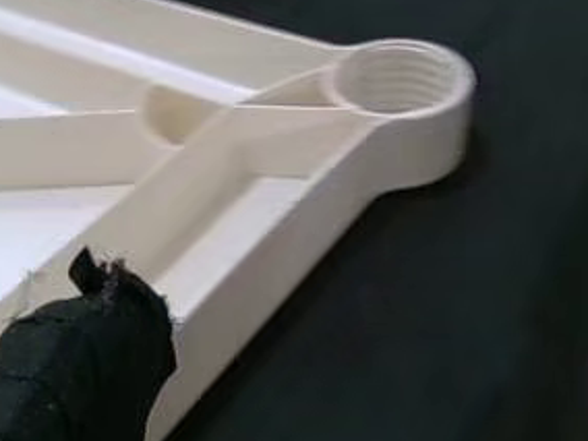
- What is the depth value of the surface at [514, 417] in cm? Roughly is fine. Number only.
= 25
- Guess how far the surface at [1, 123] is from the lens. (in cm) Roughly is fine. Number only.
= 32
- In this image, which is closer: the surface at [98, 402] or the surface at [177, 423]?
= surface at [98, 402]
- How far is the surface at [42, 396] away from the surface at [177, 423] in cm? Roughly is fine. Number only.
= 18
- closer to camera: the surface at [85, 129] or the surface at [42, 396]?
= surface at [42, 396]
